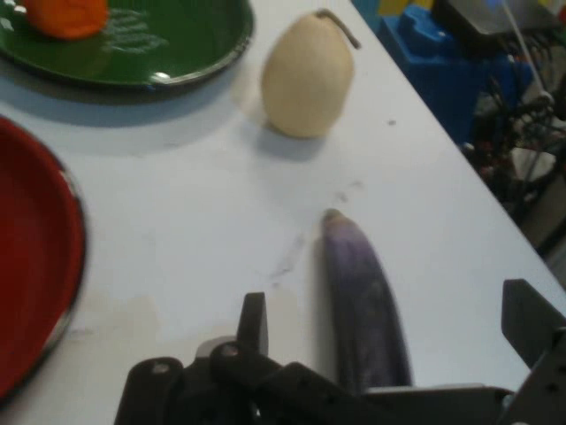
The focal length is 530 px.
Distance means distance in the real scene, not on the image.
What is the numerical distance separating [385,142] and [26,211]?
0.272 meters

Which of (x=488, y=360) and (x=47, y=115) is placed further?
(x=47, y=115)

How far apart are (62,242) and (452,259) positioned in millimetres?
253

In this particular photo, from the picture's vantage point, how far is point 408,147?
0.443 meters

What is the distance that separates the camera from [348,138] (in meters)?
0.436

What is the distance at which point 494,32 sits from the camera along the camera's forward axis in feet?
3.070

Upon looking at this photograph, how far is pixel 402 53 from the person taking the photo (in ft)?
3.295

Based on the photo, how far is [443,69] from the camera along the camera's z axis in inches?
39.71

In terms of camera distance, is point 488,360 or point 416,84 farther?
point 416,84

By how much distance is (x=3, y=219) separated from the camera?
31.7 cm

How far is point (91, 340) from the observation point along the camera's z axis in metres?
0.291

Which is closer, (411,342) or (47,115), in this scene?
(411,342)

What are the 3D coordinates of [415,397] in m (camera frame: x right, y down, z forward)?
(0.027, 0.038, 0.110)

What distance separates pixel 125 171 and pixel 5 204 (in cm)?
7.7

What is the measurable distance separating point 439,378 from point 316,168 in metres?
0.172

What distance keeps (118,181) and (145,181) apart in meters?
0.018

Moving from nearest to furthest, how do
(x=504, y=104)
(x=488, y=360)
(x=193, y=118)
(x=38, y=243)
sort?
(x=38, y=243) < (x=488, y=360) < (x=193, y=118) < (x=504, y=104)

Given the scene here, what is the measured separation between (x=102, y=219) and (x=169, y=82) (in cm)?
11.4

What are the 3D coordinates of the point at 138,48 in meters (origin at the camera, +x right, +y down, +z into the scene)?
(-0.122, -0.137, 0.451)

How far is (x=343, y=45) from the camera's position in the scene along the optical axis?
38.0cm

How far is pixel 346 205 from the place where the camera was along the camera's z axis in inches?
15.28

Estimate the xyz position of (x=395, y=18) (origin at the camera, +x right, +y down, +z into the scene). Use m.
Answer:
(0.222, -0.385, 1.070)

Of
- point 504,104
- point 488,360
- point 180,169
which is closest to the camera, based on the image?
point 488,360
